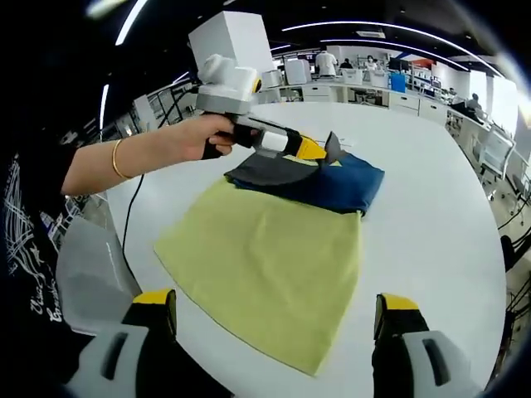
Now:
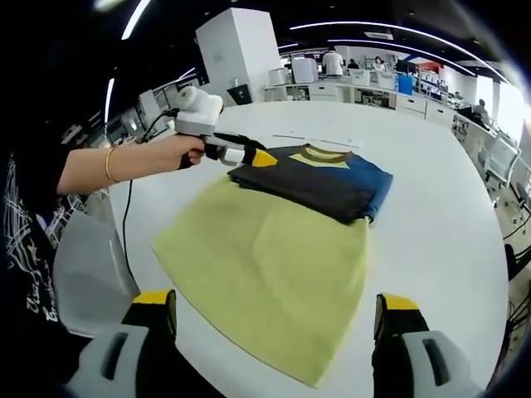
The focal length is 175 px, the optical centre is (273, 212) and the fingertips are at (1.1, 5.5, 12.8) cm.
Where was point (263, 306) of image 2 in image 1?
[262, 300]
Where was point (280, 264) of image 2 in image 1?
[277, 260]
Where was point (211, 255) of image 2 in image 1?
[211, 253]
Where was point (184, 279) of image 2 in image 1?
[186, 277]
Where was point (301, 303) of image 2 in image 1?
[298, 296]
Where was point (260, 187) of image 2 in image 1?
[255, 187]
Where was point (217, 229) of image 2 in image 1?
[217, 228]
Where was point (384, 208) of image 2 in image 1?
[376, 202]
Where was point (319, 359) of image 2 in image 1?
[317, 350]
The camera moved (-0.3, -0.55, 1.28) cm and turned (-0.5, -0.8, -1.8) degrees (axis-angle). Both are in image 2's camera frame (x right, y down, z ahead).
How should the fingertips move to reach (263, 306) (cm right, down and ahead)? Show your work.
Match in image 1: (262, 300)
Lens distortion: small
Corrected for the turn = (262, 300) rotated by (0.5, 0.8, 1.8) degrees = (262, 298)
Shift in y = 298 - 306 = -8 px, too small to triangulate
Estimated depth ≈ 18.8 cm
Right of the camera ≈ -1.2 cm
Down from the camera ≈ 11.2 cm
From the fingertips = (right, down, depth) - fingertips = (-1.2, 11.2, 18.8) - (1.1, 5.5, 12.8) = (-2.3, 5.7, 6.0) cm
Between the fingers? no
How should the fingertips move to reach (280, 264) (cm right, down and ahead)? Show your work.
Match in image 1: (277, 260)
Lens distortion: small
Corrected for the turn = (277, 260) rotated by (0.5, 0.8, 1.8) degrees = (278, 259)
Shift in y = 259 - 264 = -5 px, too small to triangulate
Estimated depth ≈ 22.5 cm
Right of the camera ≈ 0.9 cm
Down from the camera ≈ 7.0 cm
From the fingertips = (right, down, depth) - fingertips = (0.9, 7.0, 22.5) - (1.1, 5.5, 12.8) = (-0.2, 1.5, 9.7) cm
Between the fingers? no
